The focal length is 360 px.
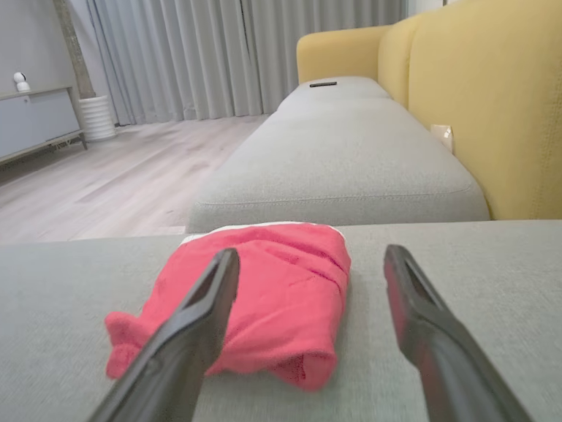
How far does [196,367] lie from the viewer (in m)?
0.076

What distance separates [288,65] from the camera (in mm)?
3642

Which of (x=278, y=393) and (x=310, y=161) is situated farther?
(x=310, y=161)

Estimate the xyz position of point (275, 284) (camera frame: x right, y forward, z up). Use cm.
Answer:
(-0.4, 22.7, -4.7)

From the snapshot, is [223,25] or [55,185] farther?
[223,25]

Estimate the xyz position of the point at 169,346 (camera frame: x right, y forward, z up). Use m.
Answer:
(-0.023, 0.074, -0.028)

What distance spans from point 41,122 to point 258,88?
1944mm

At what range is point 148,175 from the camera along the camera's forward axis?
2.151 m

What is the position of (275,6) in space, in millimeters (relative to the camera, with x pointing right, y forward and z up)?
(-44, 3445, 1897)

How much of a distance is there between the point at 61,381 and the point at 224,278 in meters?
0.225

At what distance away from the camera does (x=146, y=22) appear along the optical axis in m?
3.642

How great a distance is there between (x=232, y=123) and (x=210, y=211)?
2.973 meters

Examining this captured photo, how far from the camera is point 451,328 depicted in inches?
2.88

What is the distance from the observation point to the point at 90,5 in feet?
11.820

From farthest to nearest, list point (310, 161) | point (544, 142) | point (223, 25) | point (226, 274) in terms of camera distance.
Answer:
point (223, 25)
point (310, 161)
point (544, 142)
point (226, 274)

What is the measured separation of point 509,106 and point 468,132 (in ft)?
0.652

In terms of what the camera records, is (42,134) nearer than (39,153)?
Yes

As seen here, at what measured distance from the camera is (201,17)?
3.559 meters

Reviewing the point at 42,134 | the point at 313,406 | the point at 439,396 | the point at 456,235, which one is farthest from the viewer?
the point at 42,134

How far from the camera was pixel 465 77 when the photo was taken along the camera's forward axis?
0.778 meters

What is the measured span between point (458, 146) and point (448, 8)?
20.97 inches

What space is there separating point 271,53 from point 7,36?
2111mm

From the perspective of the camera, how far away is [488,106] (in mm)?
647
